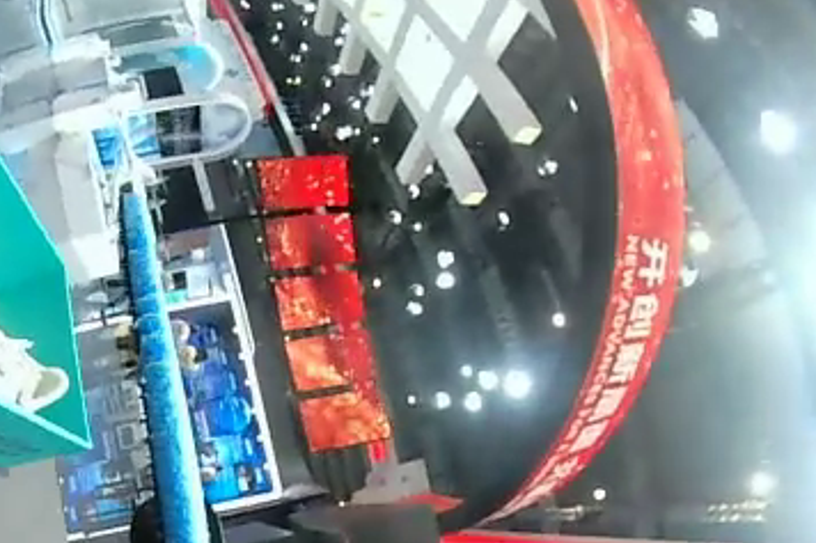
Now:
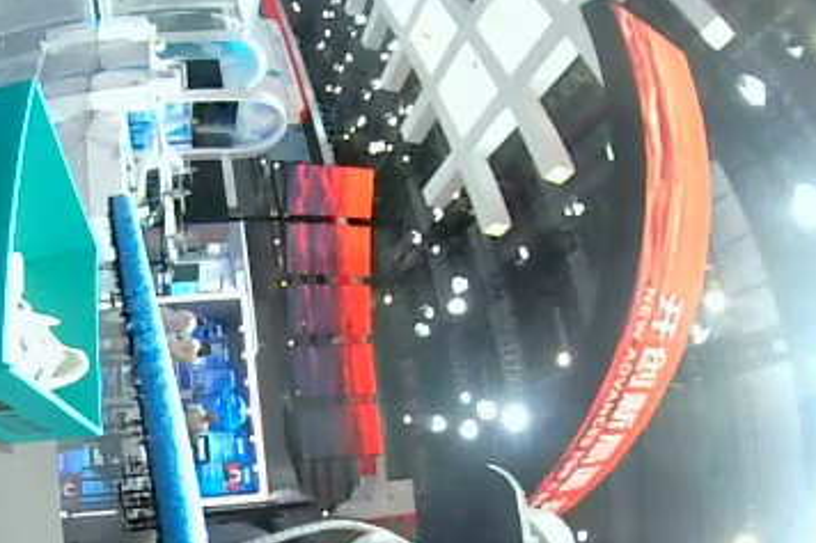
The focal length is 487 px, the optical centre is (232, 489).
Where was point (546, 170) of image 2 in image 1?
[514, 132]
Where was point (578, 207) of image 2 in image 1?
[551, 165]
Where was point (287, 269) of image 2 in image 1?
[273, 265]
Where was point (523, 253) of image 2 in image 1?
[504, 218]
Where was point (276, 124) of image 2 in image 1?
[241, 123]
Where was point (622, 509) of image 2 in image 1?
[634, 462]
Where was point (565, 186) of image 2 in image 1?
[534, 146]
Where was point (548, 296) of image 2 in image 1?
[535, 259]
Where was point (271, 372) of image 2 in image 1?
[270, 369]
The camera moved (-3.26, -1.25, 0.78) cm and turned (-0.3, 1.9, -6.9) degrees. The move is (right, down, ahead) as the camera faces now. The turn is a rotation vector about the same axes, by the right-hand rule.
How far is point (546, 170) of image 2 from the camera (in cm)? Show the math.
Same point in image 1: (514, 132)
Lens distortion: too large to triangulate
Depth ≈ 324.1 cm
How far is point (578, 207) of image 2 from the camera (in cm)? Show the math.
Same point in image 1: (551, 165)
Lens distortion: too large to triangulate
Depth ≈ 335.8 cm
